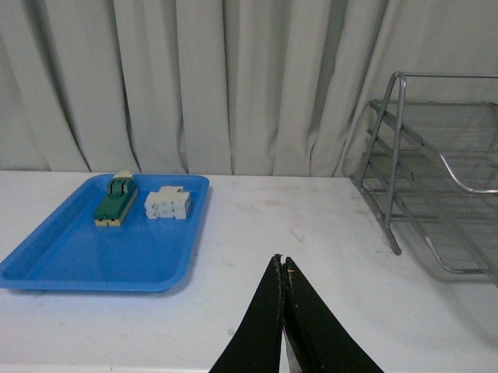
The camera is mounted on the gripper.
1. Pulling the white component toward the side edge of the photo it's farthest from: left or right?
right
2. Suppose the white component moved straight down the image without any sideways drift. Would it end up in the left half of the frame?
yes
